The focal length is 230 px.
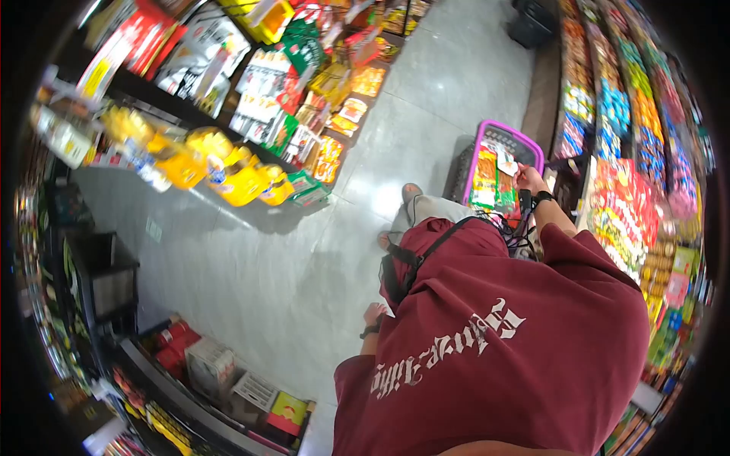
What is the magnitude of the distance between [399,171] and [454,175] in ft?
1.101

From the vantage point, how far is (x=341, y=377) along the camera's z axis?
1.402 feet

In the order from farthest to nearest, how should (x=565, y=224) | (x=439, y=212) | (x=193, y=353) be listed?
(x=193, y=353) > (x=439, y=212) > (x=565, y=224)

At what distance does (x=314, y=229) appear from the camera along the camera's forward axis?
56.49 inches

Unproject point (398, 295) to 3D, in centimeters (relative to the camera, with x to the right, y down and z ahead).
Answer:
(7.5, 15.4, 50.7)

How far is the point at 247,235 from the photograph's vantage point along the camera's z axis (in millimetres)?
1443

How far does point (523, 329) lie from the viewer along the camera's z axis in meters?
0.178

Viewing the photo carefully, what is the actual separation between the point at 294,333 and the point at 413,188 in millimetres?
1269

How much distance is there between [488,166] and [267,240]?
4.581 ft

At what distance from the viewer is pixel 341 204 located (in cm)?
142.6

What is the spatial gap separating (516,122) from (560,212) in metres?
1.247

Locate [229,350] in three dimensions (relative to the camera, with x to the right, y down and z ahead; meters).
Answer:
(-1.067, 0.966, 1.423)

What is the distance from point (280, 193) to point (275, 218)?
92.6cm

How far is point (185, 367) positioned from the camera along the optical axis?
1.099 meters

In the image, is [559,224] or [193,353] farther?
[193,353]

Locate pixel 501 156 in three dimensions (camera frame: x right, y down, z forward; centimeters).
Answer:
(72.5, -37.7, 105.1)

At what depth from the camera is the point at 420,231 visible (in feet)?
1.964

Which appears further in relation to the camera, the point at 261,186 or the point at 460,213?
the point at 460,213

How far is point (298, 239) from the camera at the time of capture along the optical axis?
1439 mm

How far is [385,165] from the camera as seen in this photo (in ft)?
4.522

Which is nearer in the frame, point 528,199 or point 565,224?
point 565,224

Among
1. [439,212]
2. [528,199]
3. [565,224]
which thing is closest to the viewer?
[565,224]

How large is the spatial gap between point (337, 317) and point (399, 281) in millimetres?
1082
